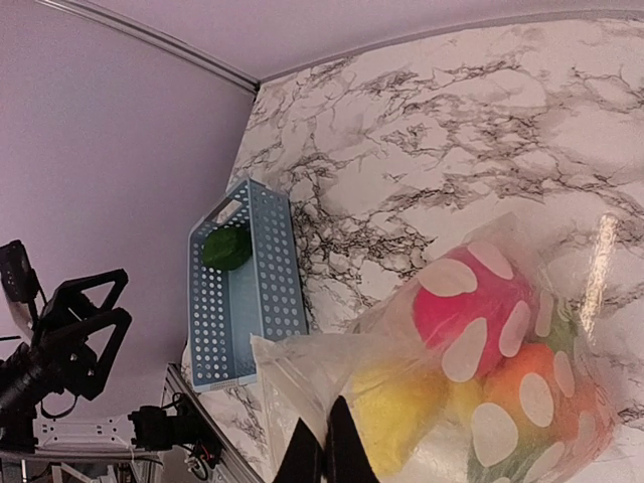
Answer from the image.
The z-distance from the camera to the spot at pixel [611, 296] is 21 cm.
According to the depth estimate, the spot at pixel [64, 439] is 42 cm from the camera.
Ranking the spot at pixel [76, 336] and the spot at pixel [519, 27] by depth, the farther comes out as the spot at pixel [519, 27].
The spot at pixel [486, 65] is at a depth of 34 cm.
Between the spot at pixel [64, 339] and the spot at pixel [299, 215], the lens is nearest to the spot at pixel [64, 339].
